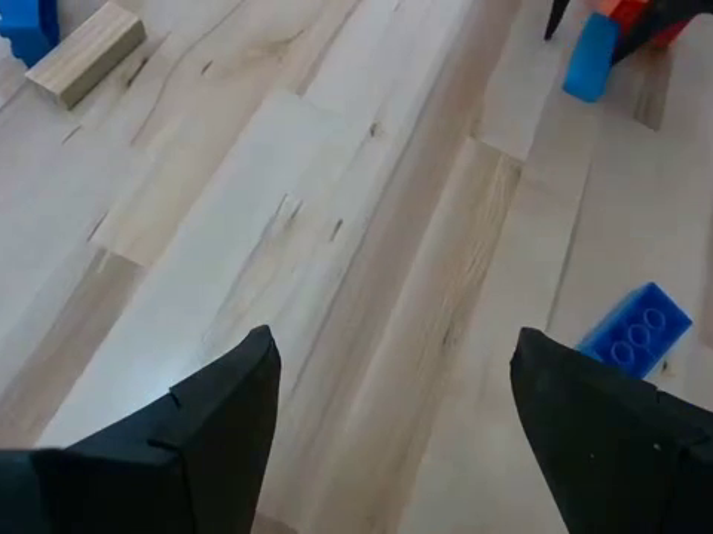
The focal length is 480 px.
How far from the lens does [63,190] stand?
0.885 feet

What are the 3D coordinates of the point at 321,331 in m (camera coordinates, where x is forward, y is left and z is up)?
(0.264, 0.019, -0.036)

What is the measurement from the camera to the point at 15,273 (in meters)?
0.249

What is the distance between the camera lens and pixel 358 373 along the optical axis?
25.9 centimetres

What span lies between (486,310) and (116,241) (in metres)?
0.215

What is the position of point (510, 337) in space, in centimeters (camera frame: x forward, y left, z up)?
(28.1, -8.9, -4.1)

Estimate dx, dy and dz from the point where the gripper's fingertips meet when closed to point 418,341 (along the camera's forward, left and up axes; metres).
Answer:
(0.162, -0.026, -0.022)

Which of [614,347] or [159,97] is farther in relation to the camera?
[159,97]

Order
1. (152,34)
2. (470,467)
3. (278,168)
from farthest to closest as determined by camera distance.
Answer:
1. (152,34)
2. (278,168)
3. (470,467)

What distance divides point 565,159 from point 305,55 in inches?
7.66

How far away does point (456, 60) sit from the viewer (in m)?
0.355

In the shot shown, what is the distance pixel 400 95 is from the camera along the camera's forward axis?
0.333 meters

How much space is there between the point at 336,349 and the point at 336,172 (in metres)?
0.112

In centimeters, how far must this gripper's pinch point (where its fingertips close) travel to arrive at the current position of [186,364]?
17.0

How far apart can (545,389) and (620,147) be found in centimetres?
32.2

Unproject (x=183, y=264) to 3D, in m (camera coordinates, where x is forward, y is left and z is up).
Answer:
(0.265, 0.096, 0.001)

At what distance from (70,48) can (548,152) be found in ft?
1.035

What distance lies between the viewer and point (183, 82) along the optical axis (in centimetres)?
30.9

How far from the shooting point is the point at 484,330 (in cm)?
28.0

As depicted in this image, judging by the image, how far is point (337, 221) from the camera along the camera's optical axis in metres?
0.290

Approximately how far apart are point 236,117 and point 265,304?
12.6 centimetres

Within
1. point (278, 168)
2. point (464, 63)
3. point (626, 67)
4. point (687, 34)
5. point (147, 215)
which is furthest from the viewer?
point (687, 34)

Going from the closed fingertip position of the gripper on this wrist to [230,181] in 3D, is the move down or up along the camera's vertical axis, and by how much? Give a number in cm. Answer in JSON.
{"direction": "up", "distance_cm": 7.1}

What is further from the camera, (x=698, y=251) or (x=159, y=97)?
(x=698, y=251)

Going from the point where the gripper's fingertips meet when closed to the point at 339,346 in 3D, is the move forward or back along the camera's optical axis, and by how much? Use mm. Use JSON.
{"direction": "forward", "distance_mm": 153}

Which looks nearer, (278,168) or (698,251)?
(278,168)

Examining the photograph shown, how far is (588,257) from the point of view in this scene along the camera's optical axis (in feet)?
1.018
